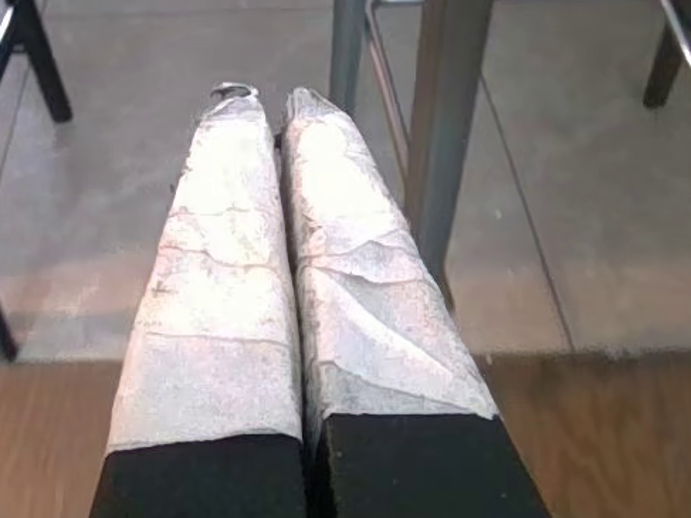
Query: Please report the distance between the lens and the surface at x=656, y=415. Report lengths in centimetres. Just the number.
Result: 91.4
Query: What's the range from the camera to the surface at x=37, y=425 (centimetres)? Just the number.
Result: 85.2
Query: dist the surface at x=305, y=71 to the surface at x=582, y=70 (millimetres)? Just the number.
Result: 356
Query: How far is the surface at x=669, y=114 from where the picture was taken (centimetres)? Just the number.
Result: 119.6
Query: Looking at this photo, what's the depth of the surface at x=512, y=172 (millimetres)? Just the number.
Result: 1114
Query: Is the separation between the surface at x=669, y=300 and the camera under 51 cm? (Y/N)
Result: N
